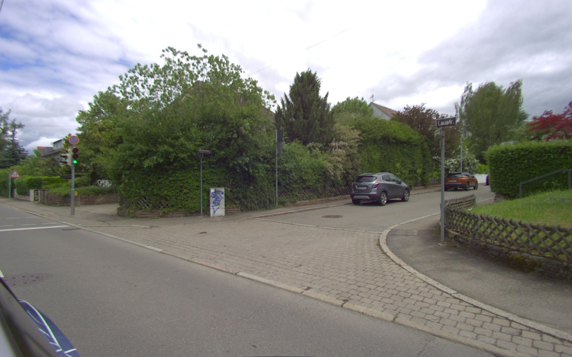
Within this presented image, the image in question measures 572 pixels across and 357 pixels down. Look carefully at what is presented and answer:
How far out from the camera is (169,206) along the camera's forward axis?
12335 mm

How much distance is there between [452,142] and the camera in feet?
91.3

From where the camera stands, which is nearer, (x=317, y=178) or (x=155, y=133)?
(x=155, y=133)

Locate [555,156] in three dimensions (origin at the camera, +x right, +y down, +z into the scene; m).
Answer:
(10.07, -0.75, 10.94)

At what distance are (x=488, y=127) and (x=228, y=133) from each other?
145 ft

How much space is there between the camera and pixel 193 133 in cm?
1160

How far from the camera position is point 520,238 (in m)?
5.14

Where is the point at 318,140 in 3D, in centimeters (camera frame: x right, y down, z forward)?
(238, -226, 1888)

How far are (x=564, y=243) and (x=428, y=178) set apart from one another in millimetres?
23545

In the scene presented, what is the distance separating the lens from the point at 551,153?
1100 cm

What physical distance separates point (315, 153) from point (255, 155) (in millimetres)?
5581

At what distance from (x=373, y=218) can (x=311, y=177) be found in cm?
588

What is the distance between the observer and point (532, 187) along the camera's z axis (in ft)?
37.8

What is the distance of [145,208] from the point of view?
12.5 metres

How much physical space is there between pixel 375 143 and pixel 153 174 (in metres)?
15.2

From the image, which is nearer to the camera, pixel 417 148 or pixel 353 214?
pixel 353 214

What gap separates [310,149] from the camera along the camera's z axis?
60.4ft

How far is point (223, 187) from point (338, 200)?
7911 mm

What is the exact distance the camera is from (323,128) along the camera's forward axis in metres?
18.4

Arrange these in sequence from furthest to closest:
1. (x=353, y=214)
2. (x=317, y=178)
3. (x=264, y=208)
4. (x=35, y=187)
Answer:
(x=35, y=187)
(x=317, y=178)
(x=264, y=208)
(x=353, y=214)

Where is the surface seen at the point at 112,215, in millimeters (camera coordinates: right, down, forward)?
(-8458, 1828, 14835)

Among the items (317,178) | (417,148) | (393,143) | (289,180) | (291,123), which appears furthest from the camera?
(417,148)
